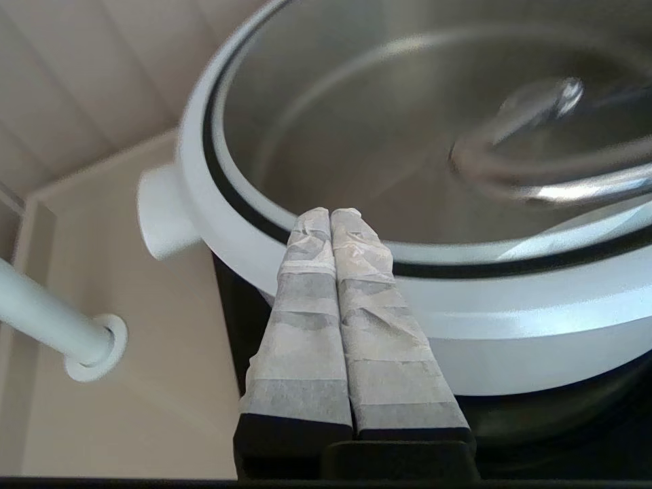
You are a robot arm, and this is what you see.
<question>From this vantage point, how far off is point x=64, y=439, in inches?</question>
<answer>12.0 in</answer>
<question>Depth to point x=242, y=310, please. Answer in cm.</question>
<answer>33.1 cm</answer>
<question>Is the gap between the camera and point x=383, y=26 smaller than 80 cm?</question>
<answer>yes</answer>
